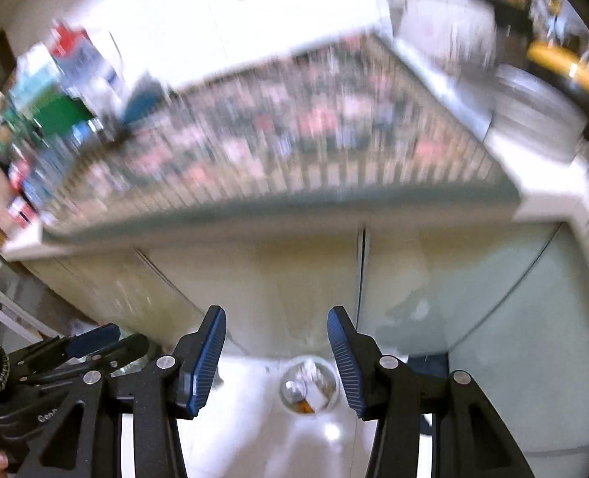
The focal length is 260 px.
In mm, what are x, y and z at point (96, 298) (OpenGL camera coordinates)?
(-572, -170, -566)

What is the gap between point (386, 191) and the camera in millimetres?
209

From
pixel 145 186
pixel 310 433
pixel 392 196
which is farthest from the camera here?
pixel 310 433

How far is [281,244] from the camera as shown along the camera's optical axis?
0.298 m

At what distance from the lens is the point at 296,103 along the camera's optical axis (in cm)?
36.7

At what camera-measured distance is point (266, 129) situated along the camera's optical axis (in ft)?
1.057

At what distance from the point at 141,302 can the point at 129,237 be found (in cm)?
32.5

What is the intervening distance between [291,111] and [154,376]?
0.373 m

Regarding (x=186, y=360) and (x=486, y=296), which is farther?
(x=486, y=296)

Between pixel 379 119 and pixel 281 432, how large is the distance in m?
0.879

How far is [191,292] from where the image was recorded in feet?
1.402

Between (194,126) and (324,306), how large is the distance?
39.8cm

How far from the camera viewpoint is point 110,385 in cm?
5.8

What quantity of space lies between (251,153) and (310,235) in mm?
120

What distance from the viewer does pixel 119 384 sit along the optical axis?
0.193 ft

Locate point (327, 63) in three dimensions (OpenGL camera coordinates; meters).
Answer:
(0.090, 0.436, -0.522)

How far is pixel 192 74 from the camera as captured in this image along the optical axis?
58.4 cm

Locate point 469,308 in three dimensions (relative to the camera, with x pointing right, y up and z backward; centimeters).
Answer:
(36.8, -13.8, -42.7)

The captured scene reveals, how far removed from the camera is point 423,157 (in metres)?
0.226

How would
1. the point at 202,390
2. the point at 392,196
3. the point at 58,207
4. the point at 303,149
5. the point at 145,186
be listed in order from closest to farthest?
the point at 202,390 → the point at 392,196 → the point at 303,149 → the point at 145,186 → the point at 58,207

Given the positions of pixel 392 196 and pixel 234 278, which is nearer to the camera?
pixel 392 196

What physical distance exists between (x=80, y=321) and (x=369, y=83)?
127.4cm

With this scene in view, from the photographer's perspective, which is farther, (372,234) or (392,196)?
(372,234)
